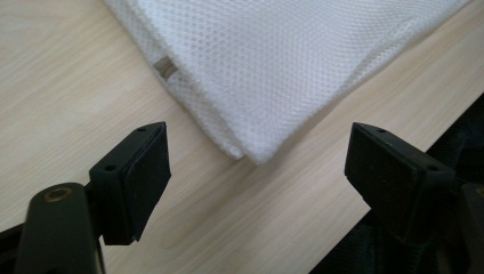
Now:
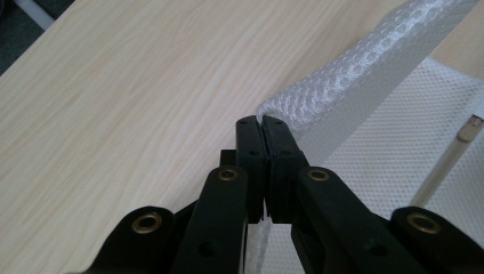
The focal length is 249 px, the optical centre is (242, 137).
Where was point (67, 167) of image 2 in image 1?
out of view
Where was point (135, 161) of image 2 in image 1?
out of view
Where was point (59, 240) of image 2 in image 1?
out of view
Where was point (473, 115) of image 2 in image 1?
out of view
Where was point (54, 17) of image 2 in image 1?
out of view
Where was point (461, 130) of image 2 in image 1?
out of view
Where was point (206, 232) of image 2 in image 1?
on the gripper
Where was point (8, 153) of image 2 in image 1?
out of view
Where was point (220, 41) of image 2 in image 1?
out of view
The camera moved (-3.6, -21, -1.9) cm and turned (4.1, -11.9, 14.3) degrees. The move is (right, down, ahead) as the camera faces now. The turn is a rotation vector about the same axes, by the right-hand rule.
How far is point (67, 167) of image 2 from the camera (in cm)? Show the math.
Same point in image 1: out of view, so can't triangulate
Depth ≈ 26.7 cm
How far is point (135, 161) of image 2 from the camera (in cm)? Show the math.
Same point in image 1: out of view, so can't triangulate
Depth ≈ 25.9 cm
